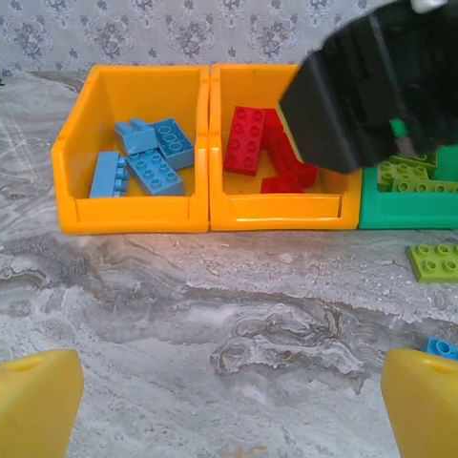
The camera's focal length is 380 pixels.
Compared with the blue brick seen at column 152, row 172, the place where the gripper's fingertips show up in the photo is lower.
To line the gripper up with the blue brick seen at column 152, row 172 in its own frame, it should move 7.4 cm to the left and 3.1 cm down.
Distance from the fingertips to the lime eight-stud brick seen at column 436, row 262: 27.0 cm.
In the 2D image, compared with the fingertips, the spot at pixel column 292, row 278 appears higher.
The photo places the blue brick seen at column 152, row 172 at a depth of 35.0 cm.
